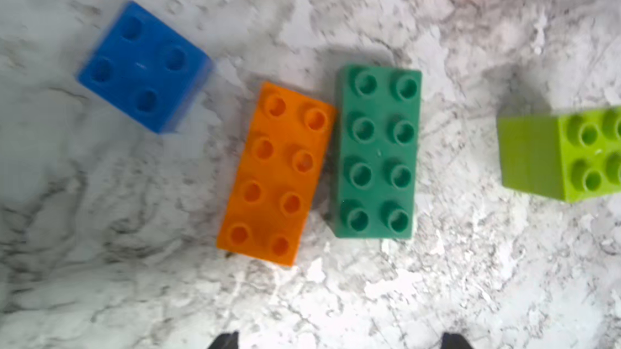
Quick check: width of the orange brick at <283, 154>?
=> 3.0cm
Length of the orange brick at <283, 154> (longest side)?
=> 6.0cm
